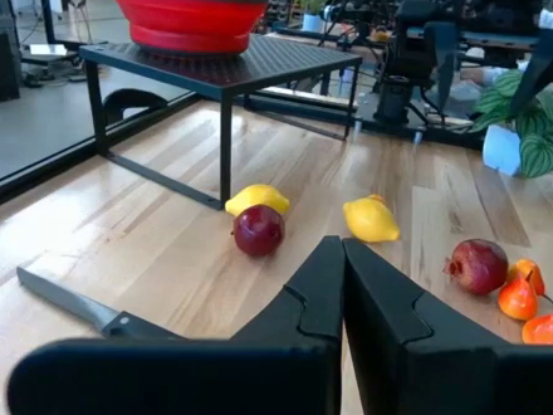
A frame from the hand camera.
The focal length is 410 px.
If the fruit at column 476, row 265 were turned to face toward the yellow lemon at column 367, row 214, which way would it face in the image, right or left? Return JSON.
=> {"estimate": "left"}
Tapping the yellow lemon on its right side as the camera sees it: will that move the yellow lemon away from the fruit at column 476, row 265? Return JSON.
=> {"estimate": "yes"}
